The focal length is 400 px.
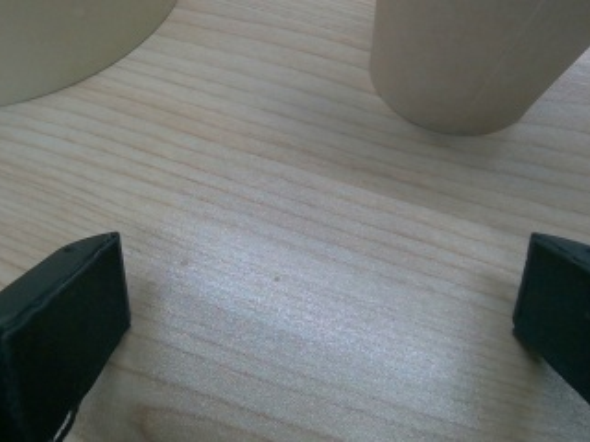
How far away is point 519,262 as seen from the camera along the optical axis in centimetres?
10.6

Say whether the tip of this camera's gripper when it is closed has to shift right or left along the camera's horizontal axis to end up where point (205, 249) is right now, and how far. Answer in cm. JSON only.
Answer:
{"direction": "left", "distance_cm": 3.0}

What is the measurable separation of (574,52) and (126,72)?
129 millimetres

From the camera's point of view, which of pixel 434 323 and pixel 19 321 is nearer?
pixel 19 321

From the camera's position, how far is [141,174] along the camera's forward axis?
0.12 metres

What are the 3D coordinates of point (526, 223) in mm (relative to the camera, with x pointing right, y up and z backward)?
(63, -1, -110)

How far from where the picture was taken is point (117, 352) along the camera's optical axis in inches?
3.75

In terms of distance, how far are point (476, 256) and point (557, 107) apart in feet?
0.20

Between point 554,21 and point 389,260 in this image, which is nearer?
point 554,21

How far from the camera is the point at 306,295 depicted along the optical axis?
10.2 centimetres

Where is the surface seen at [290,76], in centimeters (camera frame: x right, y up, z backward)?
(-0.2, 4.8, -13.3)

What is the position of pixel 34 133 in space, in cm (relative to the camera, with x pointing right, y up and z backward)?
(-8.2, 2.7, -12.3)

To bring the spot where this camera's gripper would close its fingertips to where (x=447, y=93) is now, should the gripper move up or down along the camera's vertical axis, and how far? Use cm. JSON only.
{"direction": "up", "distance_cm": 4.1}

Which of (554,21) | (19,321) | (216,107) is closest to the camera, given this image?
(19,321)

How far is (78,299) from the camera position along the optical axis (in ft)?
0.22

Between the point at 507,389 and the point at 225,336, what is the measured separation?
6.7cm

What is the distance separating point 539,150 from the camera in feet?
0.40

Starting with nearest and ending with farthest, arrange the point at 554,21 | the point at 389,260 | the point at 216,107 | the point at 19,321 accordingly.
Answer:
1. the point at 19,321
2. the point at 554,21
3. the point at 389,260
4. the point at 216,107

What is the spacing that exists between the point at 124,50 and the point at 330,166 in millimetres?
82

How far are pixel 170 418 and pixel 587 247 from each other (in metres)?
0.09

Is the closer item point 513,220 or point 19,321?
point 19,321

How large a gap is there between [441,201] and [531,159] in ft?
0.11

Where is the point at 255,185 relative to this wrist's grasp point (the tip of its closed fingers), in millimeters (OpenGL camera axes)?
(-17, 17, -2)

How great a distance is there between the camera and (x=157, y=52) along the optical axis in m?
0.14

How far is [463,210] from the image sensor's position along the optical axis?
112 millimetres

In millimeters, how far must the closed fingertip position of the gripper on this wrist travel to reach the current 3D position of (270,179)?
23

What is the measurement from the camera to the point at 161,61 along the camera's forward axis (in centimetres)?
13.6
